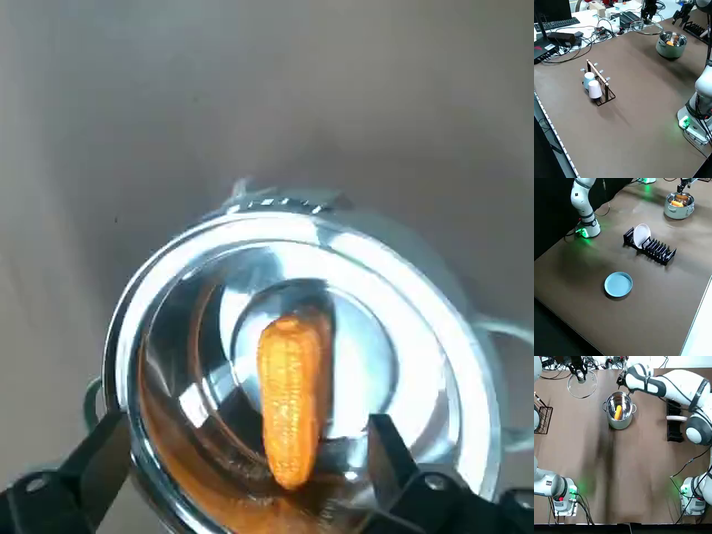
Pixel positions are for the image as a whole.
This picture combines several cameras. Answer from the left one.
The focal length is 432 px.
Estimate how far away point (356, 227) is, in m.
0.218
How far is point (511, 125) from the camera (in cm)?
30.7
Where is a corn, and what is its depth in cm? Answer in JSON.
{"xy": [289, 396], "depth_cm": 29.4}
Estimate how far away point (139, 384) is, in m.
0.304
